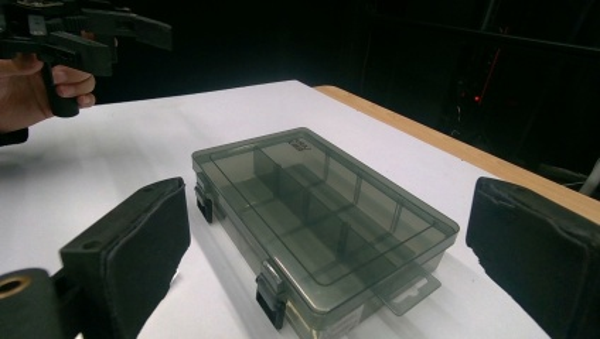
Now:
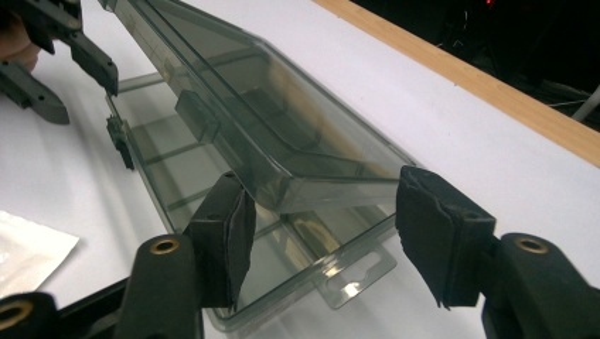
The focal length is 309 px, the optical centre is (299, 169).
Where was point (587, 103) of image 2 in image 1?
[587, 184]
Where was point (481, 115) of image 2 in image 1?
hidden
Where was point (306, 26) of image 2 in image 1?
[332, 117]
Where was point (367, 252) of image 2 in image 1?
[416, 275]
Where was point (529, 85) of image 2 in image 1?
[528, 168]
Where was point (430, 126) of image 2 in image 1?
[447, 191]
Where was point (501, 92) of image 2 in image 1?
[502, 167]
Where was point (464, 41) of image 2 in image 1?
[461, 130]
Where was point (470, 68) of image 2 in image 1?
[472, 148]
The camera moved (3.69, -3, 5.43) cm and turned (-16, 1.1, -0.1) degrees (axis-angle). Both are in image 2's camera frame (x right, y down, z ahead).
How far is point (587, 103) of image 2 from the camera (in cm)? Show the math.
Same point in image 1: (587, 184)
Lens distortion: small
Without the rotation = (587, 184) rotated by (16, -1.1, 0.1) degrees = (583, 97)
Parallax in y = 97 - 103 = -6 px, too small to triangulate
Depth by eye: about 121.4 cm
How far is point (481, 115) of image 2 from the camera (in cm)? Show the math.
Same point in image 1: hidden, so can't triangulate
Depth by eye: about 30.1 cm
